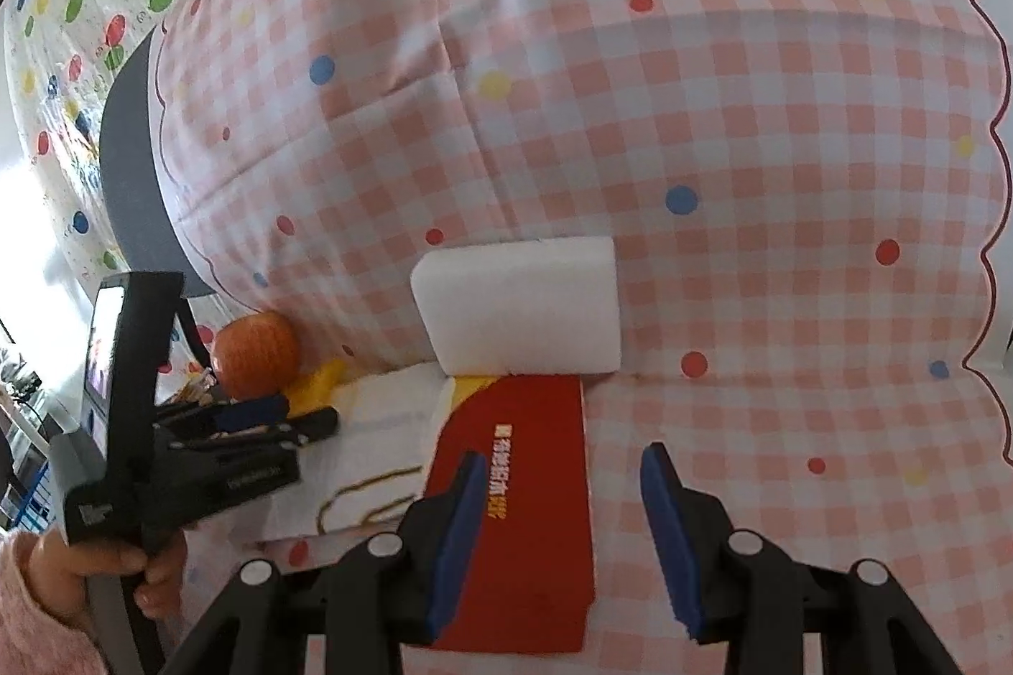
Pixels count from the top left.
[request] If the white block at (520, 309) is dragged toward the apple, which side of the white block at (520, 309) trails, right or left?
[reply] right
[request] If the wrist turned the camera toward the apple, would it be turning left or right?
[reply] left
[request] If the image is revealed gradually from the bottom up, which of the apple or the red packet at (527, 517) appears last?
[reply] the apple
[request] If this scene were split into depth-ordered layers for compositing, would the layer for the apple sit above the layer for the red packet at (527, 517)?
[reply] no
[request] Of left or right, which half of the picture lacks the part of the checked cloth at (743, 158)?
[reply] left
